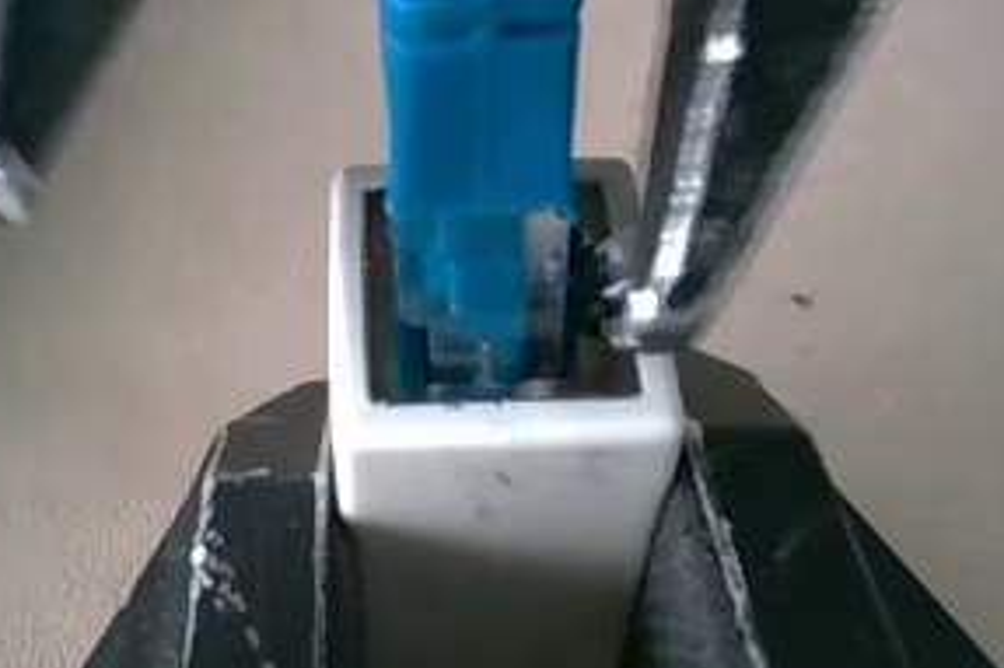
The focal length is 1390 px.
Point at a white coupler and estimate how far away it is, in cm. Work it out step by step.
Pixel: (502, 512)
Edge pixels: (334, 454), (680, 454)
Apparent size = 680 - 334 = 346 px
True size ≈ 1.8 cm
Distance from the camera = focal length · true size / apparent size = 1390 · 1.8 / 346 = 7.2 cm
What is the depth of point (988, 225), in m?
0.122
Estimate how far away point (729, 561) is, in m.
0.068
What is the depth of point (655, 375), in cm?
7.4
